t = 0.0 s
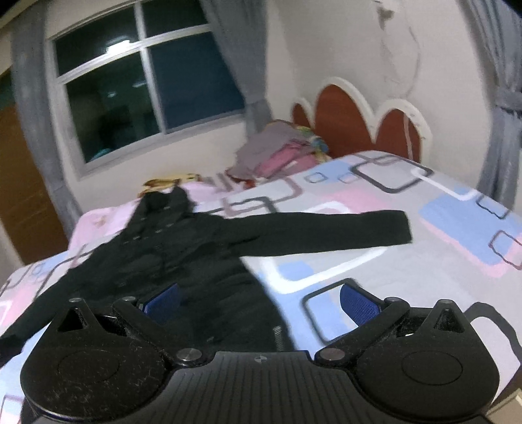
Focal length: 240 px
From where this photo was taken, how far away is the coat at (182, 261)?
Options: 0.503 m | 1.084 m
0.503 m

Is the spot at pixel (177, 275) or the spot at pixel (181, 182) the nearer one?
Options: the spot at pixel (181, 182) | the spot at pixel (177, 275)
the spot at pixel (177, 275)

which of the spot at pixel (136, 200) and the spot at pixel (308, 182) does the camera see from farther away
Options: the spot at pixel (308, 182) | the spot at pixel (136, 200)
the spot at pixel (136, 200)

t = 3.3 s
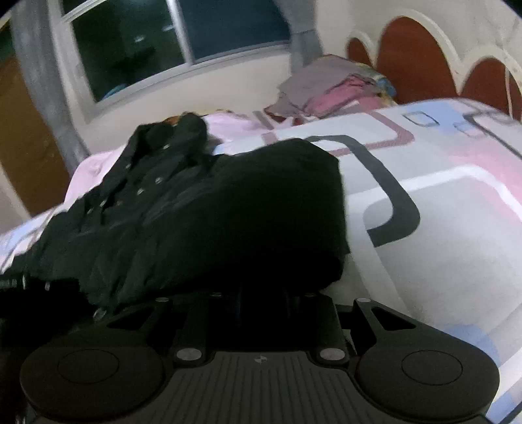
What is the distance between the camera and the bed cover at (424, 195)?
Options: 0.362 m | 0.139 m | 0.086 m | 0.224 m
0.224 m

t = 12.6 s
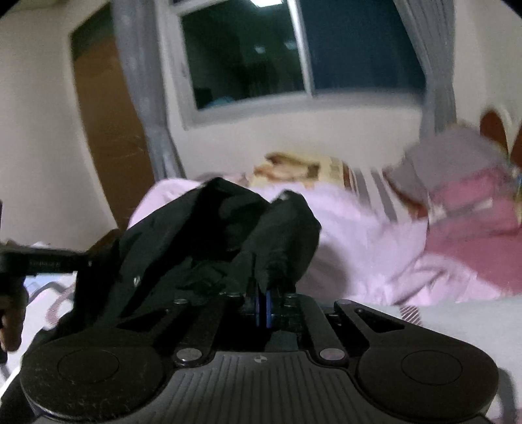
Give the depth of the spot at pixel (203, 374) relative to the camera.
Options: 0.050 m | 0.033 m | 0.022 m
0.050 m

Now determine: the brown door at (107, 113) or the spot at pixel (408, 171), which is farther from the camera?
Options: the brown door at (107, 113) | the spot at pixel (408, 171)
the brown door at (107, 113)

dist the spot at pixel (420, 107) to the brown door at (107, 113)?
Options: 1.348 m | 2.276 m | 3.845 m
2.276 m

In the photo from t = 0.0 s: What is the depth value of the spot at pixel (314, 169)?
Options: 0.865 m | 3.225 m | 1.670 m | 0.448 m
0.865 m

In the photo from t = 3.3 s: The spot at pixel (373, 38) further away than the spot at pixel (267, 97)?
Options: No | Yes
No

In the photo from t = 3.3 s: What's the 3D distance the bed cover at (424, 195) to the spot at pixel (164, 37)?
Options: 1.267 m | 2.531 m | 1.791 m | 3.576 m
1.791 m

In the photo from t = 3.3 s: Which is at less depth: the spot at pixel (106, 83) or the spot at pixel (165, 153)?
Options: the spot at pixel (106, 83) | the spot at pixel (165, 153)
the spot at pixel (165, 153)

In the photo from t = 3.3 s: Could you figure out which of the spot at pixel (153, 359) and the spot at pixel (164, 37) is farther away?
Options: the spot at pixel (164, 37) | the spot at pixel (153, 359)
the spot at pixel (164, 37)

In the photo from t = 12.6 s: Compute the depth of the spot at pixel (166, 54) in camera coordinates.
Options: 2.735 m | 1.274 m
1.274 m

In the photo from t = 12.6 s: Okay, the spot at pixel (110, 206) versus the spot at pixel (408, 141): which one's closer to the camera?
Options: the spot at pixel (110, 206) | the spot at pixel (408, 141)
the spot at pixel (408, 141)

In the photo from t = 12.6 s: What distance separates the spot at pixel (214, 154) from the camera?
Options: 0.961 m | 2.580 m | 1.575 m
1.575 m

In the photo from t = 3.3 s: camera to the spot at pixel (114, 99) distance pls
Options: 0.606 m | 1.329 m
1.329 m

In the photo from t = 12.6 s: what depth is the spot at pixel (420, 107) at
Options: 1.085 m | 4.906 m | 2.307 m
1.085 m

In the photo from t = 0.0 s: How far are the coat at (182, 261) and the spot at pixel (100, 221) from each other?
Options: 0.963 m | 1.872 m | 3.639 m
0.963 m

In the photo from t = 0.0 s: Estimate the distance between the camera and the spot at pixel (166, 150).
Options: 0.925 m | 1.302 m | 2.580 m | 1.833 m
1.833 m

